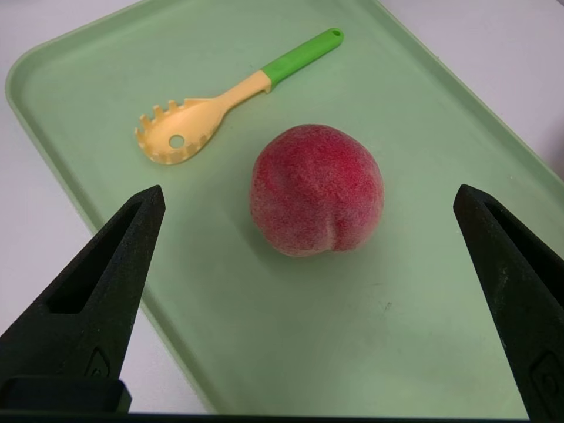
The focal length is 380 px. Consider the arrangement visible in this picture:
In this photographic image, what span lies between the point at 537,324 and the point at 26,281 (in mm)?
239

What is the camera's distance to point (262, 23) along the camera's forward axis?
29.5 cm

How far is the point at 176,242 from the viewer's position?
0.228 metres

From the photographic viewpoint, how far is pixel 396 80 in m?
0.290

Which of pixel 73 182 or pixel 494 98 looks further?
pixel 494 98

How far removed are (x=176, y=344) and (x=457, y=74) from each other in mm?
286

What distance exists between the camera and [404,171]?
0.863 feet

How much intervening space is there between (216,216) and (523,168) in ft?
0.721

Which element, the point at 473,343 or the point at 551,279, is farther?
the point at 473,343

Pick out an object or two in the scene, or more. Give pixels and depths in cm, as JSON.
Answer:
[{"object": "green handle", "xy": [302, 57], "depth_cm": 27.2}]

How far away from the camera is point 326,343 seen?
21.8cm

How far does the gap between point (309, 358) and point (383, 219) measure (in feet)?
0.324

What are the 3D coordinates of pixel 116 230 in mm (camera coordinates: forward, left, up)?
(95, 42, -5)

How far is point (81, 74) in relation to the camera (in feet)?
0.856

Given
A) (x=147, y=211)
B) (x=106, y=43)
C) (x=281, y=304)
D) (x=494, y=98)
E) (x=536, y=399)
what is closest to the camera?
(x=536, y=399)

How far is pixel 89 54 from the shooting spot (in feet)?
0.878

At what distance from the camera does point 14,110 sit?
9.24 inches

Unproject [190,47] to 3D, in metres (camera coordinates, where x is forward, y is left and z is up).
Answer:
(0.279, 0.067, 0.120)
